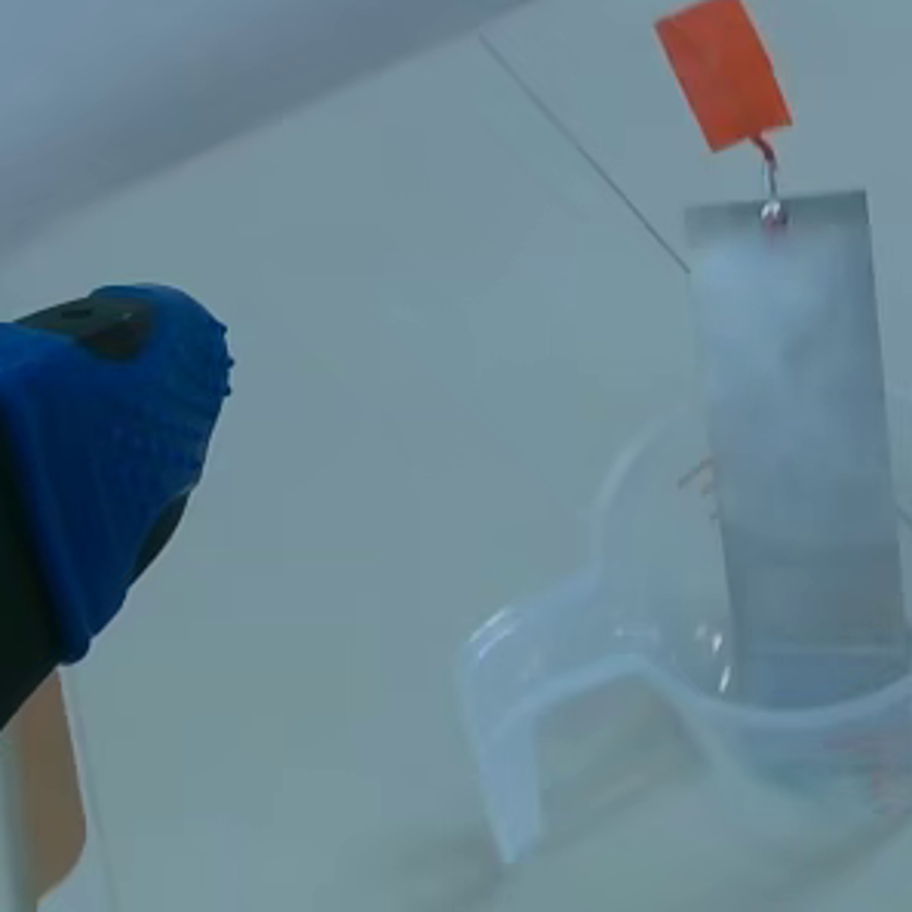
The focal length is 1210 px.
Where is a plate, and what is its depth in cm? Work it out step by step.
Position in the image: (793, 431)
Edge pixels: (711, 457), (888, 441)
Span in pixels = √((888 − 711)² + (457 − 441)²) = 178 px
Real span ≈ 4.3 cm
Depth = focal length × real span ÷ span in pixels = 1210 × 4.3 ÷ 178 = 29.2 cm
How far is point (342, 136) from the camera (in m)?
0.57
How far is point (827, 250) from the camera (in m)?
0.29
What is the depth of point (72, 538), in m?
0.09
